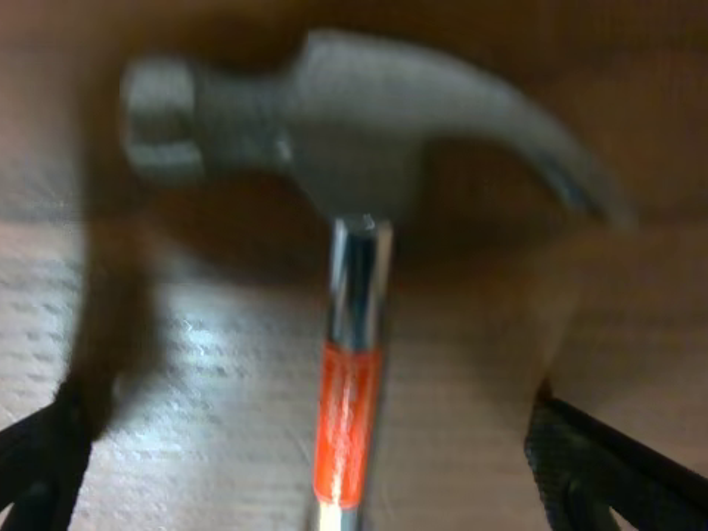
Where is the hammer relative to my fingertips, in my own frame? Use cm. right 0.4, up 6.0 and forward 0.4
